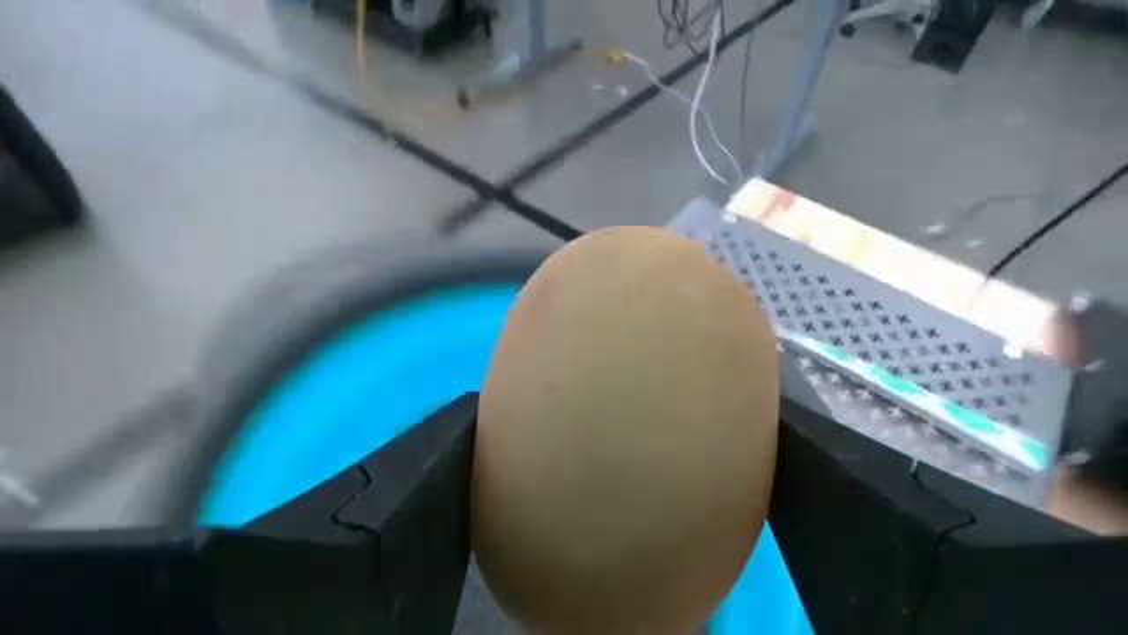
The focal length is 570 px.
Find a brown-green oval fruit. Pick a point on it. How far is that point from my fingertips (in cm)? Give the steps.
Where the fingertips would meet: at (621, 422), depth ≈ 11.0 cm
Brown-green oval fruit: at (628, 433), depth ≈ 8.0 cm
Forward = object depth - fingertip depth = 8.0 - 11.0 = -3.0 cm
Right of the fingertips ≈ -0.2 cm
Down from the fingertips ≈ -0.4 cm
Straight-line distance = √(forward² + right² + down²) = √((-3.0)² + (-0.2)² + (-0.4)²) = 3.0 cm
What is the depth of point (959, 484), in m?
0.069
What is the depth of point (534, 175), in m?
2.061
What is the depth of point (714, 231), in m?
0.353
